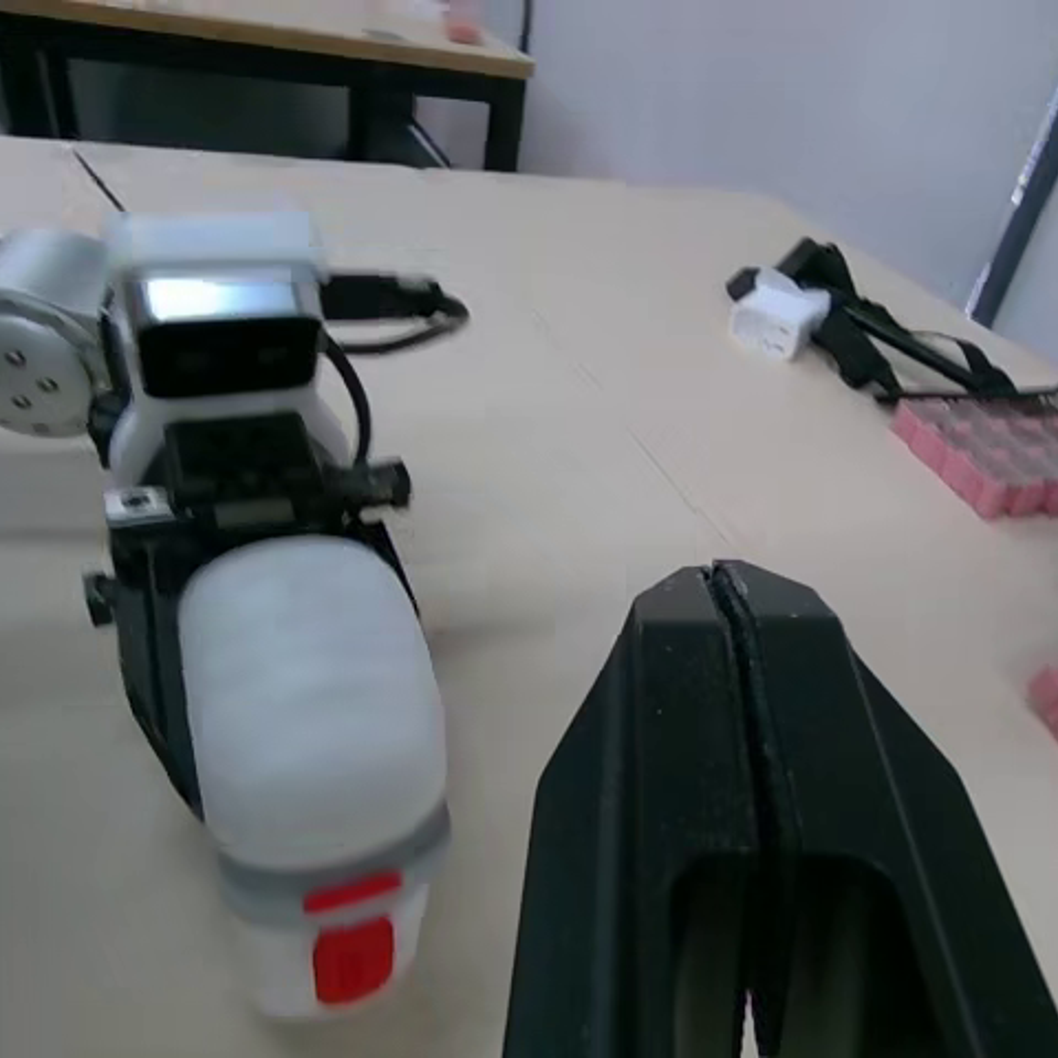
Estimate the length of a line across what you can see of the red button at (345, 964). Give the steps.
Real size ≈ 1.6 cm
Endpoints: (313, 973), (394, 952)
Size in pixels = √((394 - 313)² + (973 - 952)²) = 84 px
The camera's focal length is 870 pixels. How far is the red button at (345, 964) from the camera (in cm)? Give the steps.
Distance from the camera = focal length × real size / size in pixels = 870 × 1.6 / 84 = 16.6 cm
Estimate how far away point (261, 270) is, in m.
0.216
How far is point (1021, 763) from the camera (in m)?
0.322
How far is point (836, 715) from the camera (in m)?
0.066
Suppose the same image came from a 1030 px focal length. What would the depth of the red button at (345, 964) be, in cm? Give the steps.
Distance from the camera = focal length × real size / size in pixels = 1030 × 1.6 / 84 = 19.6 cm
